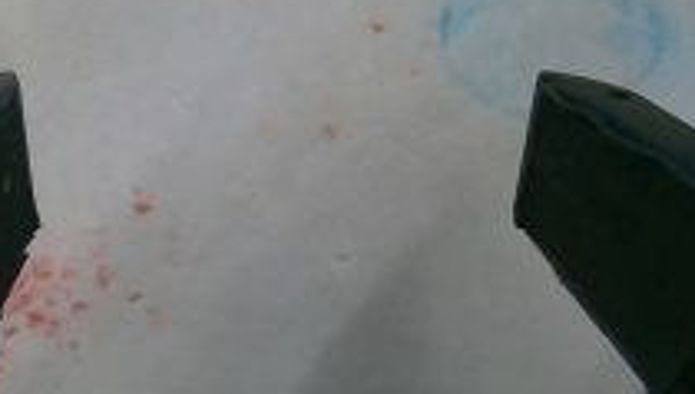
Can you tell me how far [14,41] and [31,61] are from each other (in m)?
0.010

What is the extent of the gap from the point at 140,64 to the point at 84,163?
30 millimetres

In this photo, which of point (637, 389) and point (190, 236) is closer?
point (637, 389)

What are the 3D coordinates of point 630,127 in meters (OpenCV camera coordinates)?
(0.033, -0.009, 0.092)

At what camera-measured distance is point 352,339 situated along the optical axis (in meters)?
0.142

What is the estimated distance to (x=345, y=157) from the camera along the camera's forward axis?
0.519 feet

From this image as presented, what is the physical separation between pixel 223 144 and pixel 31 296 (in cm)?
5.6

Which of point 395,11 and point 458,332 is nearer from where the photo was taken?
point 458,332

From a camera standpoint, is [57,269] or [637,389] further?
[57,269]

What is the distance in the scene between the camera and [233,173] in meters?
0.161

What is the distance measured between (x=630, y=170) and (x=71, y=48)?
14.7 centimetres

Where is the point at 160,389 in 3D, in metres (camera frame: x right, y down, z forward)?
(-0.038, 0.039, 0.143)

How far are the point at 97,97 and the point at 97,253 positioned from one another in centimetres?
4.3

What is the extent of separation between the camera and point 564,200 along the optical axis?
10.4 cm

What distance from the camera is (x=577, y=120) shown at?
3.92 inches

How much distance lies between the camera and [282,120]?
0.165 m

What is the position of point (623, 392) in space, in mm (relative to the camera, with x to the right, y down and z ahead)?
(46, 33, 132)

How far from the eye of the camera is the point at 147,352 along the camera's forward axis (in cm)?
14.6

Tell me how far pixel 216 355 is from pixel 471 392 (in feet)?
0.161

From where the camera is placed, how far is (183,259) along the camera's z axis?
154mm

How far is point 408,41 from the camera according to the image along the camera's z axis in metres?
0.168
